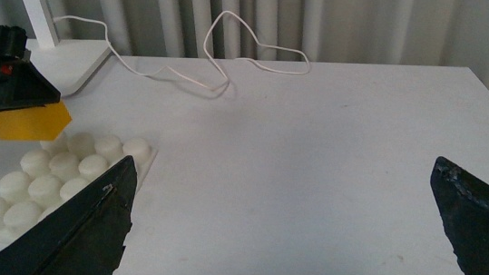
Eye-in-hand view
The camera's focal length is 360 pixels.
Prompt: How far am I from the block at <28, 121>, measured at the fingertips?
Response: roughly 0.275 m

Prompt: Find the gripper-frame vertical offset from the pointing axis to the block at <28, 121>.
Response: 0.106 m down

